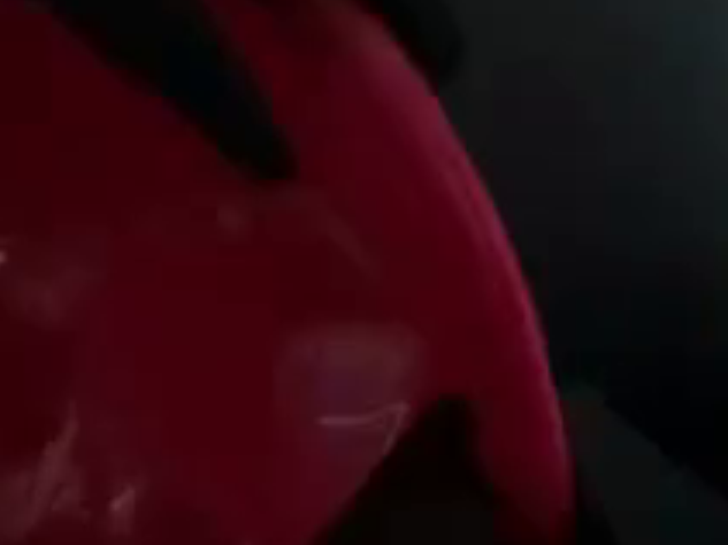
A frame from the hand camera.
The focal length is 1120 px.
Query: The point at column 608, row 91 is further than the point at column 270, row 253 by how much?
Result: 14.2 cm
Query: Distance of the point at column 695, row 115 from the lens?
Result: 26.9 cm
Query: depth of the point at column 481, row 74
Result: 26.1 cm
